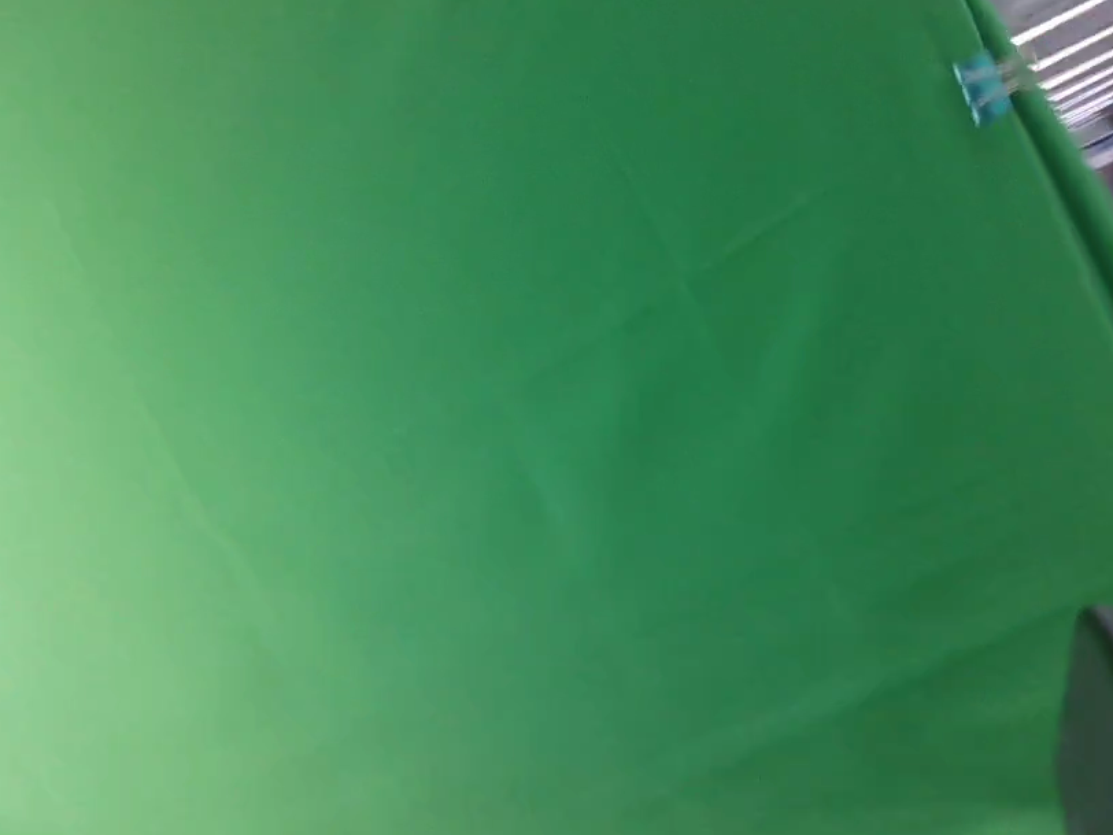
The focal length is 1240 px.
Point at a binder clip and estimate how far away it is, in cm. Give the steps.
Pixel: (1010, 71)
Opposite edges: (964, 96), (1026, 68)
Size in the image = sqrt((1026 - 964)^2 + (96 - 68)^2) = 68 px
True size: about 2.8 cm
Depth = focal length * true size / size in the image = 1240 * 2.8 / 68 = 51.1 cm
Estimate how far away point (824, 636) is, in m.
0.54
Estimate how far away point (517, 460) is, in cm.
55.6
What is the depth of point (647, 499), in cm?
54.4
